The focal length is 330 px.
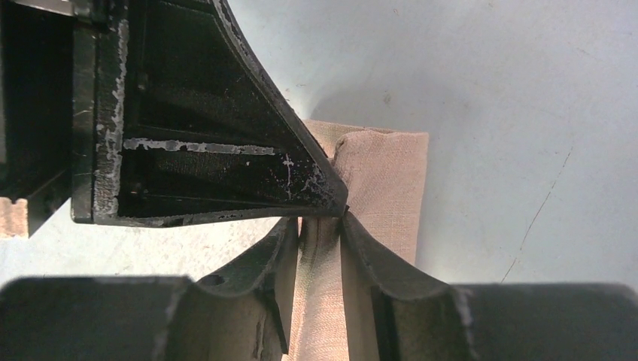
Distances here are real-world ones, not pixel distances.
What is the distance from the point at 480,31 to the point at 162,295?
0.722ft

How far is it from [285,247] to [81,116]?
0.064 meters

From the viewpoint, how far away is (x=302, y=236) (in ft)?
0.468

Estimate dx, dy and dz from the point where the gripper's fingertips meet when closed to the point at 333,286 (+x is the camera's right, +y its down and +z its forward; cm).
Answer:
(0.7, 3.5, 0.9)

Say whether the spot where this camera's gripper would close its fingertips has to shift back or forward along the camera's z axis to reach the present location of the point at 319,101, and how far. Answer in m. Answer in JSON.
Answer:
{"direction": "forward", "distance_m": 0.059}

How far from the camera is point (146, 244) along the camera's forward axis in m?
0.228

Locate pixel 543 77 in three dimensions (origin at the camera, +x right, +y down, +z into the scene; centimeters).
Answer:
(13.1, -6.1, 18.9)

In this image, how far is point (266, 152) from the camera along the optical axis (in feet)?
0.356

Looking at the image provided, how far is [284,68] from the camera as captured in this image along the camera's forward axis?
0.691 feet

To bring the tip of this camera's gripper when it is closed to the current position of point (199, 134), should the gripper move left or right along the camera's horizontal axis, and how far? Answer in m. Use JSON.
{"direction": "left", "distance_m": 0.035}

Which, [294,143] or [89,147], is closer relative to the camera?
[89,147]

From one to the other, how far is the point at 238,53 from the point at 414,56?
5.47 inches

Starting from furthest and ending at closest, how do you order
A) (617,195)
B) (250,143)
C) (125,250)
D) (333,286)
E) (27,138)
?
(125,250)
(617,195)
(333,286)
(250,143)
(27,138)

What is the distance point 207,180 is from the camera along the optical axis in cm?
10.4

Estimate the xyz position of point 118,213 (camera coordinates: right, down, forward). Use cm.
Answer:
(-5.5, 0.9, 8.8)

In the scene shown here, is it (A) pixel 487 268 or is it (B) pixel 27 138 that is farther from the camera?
(A) pixel 487 268

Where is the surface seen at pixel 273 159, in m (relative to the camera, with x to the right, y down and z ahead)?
(-0.016, -0.007, 0.111)

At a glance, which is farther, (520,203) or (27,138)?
(520,203)

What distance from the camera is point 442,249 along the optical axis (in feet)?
0.656

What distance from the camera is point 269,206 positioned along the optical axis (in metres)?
0.115

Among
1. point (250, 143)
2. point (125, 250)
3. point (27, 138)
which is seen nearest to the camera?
point (27, 138)

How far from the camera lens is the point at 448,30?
196mm

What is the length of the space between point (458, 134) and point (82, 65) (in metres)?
0.185

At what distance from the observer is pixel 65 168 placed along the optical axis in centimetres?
8.0

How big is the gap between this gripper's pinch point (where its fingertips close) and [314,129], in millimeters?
77

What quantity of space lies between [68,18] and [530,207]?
22.4cm

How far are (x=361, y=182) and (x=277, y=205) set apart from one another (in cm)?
4.9
